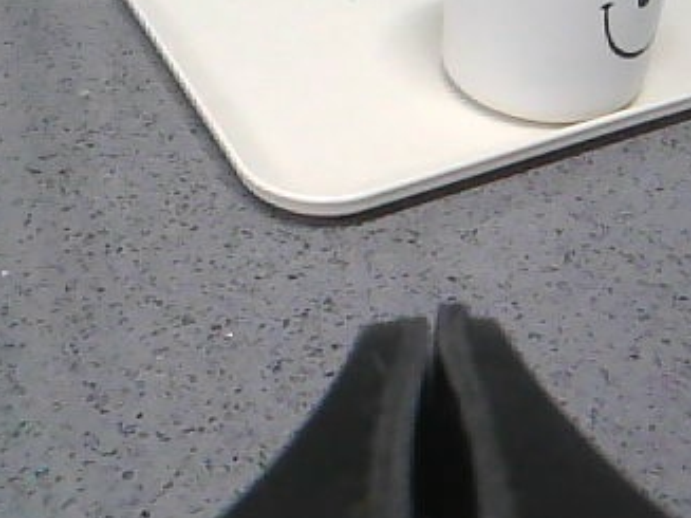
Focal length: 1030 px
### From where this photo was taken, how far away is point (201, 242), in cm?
35.9 cm

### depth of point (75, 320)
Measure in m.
0.334 m

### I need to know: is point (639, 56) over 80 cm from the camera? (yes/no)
No

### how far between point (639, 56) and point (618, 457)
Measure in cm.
16.9 cm

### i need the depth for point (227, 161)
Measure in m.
0.392 m

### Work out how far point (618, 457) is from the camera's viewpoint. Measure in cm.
29.6 cm

